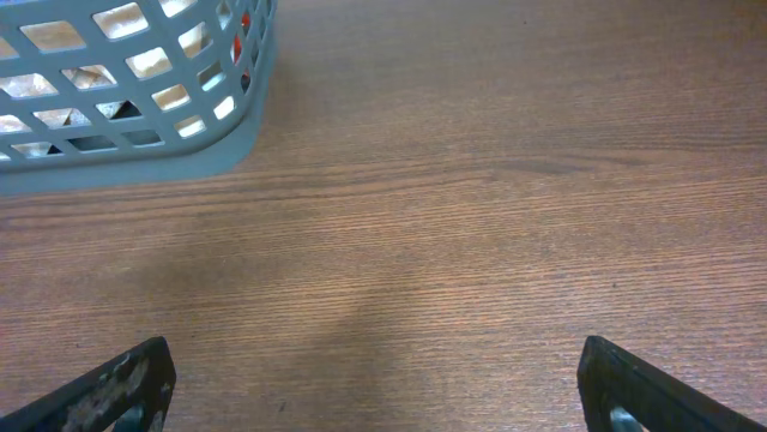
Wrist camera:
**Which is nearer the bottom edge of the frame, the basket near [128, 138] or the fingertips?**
the fingertips

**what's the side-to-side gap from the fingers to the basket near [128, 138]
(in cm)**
16.6 centimetres to the left

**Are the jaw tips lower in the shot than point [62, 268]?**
yes

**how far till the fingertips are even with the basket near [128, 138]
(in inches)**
approximately 7.0 inches

